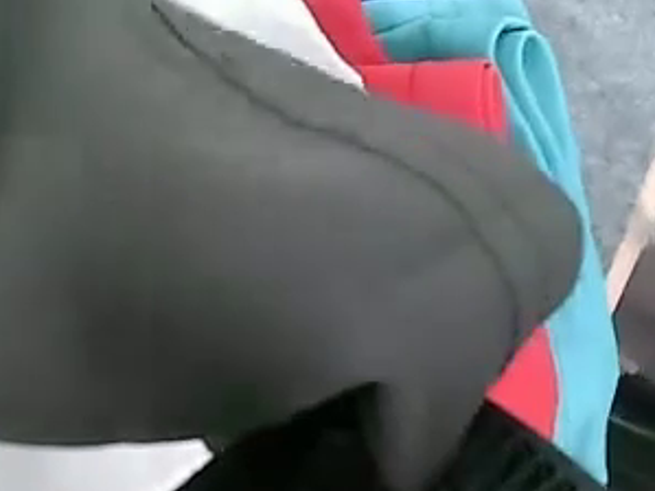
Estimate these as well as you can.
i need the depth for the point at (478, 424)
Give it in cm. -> 11.9 centimetres
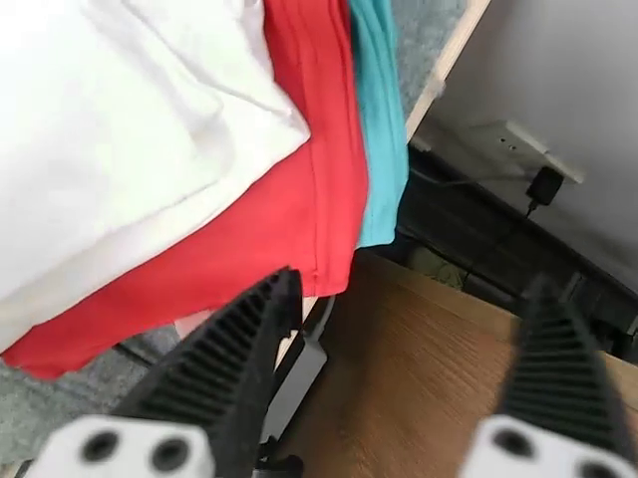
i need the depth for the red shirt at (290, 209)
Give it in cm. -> 20.4 centimetres
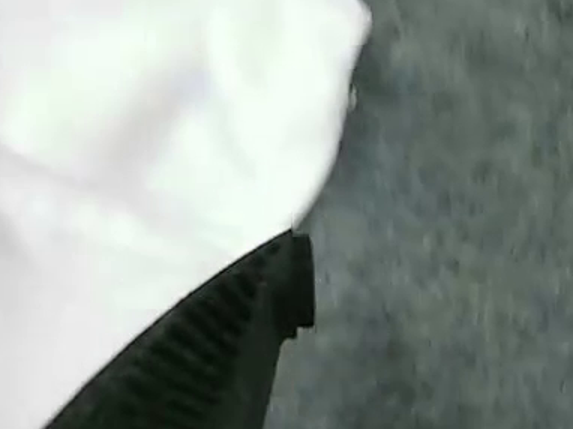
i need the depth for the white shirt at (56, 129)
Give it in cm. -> 17.6 centimetres
